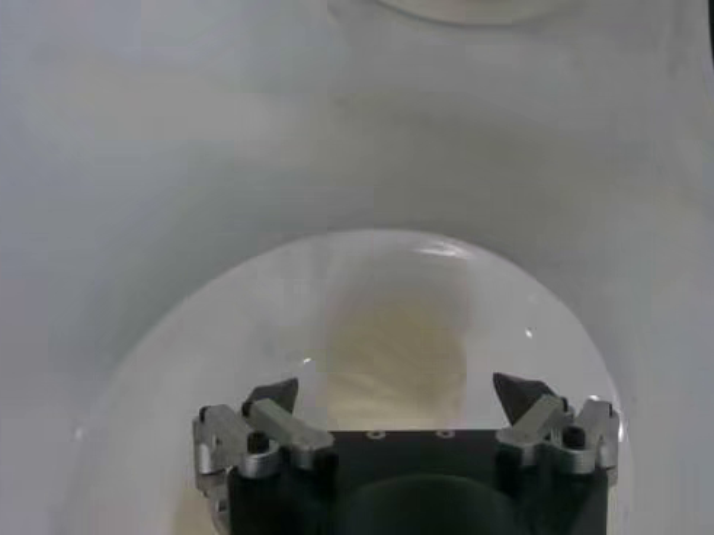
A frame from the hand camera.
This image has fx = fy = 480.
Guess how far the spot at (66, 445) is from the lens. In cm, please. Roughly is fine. about 24 centimetres
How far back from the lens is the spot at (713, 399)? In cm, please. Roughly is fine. about 32 centimetres
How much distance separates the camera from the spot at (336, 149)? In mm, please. about 262 millimetres
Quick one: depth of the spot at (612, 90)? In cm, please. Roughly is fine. about 30 centimetres
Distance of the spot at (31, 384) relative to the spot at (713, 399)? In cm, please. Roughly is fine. about 42 centimetres
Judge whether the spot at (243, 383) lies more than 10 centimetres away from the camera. yes
